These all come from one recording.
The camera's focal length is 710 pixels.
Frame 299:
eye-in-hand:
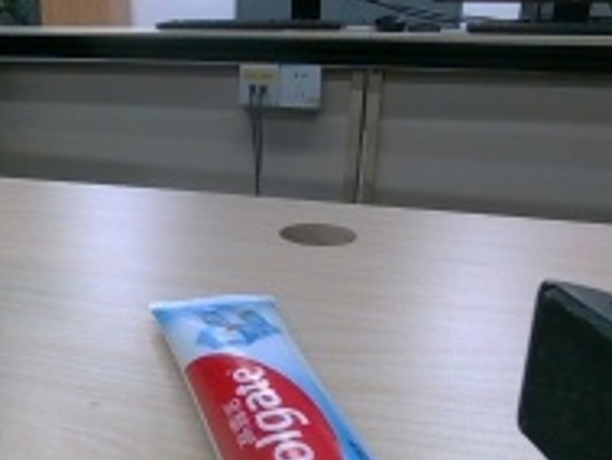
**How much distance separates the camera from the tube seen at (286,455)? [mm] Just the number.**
171

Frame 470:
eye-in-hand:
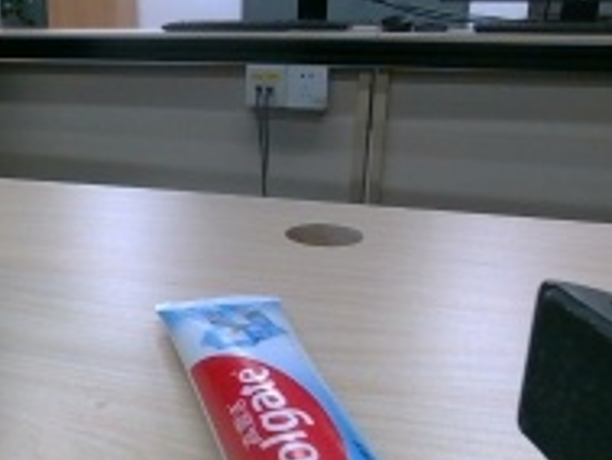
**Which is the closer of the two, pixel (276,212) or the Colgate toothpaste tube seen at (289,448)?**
Colgate toothpaste tube seen at (289,448)

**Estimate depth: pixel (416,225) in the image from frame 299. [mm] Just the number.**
489

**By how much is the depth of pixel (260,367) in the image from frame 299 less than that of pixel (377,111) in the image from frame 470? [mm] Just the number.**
1250

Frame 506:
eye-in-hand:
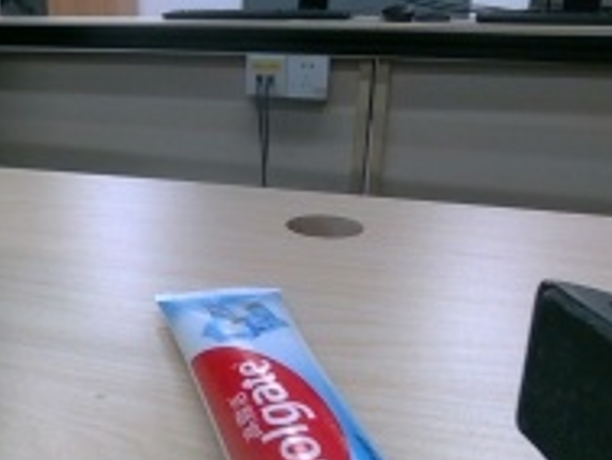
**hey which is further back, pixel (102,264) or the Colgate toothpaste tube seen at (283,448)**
pixel (102,264)

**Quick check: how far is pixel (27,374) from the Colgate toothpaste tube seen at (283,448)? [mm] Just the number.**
133

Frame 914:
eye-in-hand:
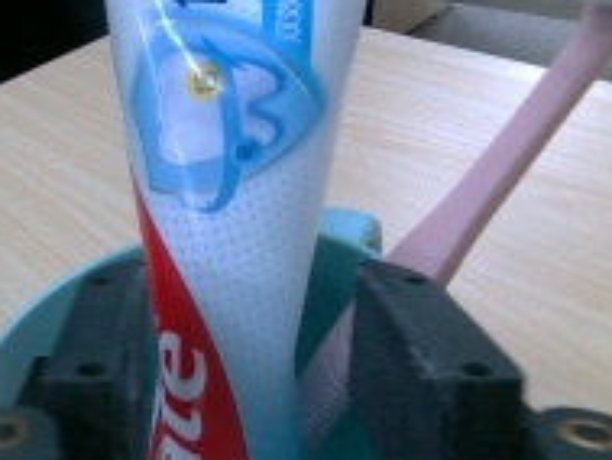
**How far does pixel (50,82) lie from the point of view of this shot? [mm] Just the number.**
451

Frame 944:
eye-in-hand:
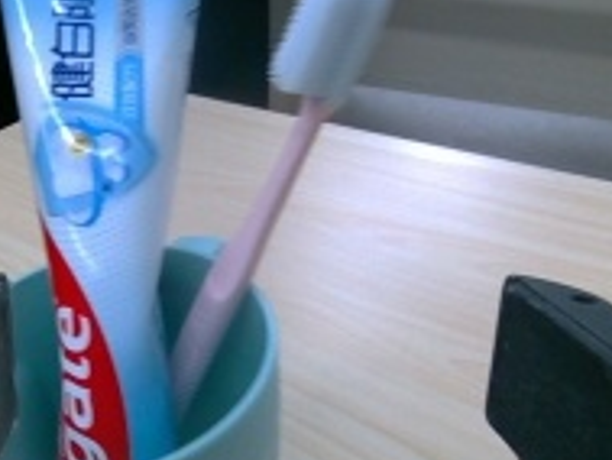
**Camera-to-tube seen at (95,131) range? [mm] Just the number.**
152

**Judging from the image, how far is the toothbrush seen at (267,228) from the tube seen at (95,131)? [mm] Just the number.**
49

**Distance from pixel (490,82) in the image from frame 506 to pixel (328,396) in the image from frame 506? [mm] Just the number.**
1322

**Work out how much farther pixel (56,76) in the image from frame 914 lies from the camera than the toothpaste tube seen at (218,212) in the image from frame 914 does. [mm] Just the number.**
372

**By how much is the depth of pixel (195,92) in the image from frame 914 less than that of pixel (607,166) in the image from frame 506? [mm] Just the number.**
1379

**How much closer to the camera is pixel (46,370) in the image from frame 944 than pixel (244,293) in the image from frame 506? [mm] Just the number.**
104

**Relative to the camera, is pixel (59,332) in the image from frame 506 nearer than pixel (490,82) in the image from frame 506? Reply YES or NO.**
YES.

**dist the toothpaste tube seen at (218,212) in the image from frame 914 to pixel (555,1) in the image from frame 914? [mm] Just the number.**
1403

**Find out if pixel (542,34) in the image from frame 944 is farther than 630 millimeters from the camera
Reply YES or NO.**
YES.

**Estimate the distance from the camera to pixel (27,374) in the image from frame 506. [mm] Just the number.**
258

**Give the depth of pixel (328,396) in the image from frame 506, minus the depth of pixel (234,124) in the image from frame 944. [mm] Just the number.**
-318

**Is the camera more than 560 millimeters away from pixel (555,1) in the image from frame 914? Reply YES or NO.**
YES.

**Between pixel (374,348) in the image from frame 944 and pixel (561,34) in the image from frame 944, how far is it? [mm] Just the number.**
1163

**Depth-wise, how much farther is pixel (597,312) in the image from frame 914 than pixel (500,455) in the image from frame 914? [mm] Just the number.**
186

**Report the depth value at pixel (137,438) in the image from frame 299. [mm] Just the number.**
229

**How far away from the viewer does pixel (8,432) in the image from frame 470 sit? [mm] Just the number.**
226

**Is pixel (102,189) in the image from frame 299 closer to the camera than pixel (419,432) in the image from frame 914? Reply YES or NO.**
NO.

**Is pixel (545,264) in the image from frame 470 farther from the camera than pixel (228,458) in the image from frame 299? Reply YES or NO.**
YES.

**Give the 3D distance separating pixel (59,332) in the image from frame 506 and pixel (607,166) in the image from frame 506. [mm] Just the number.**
1356

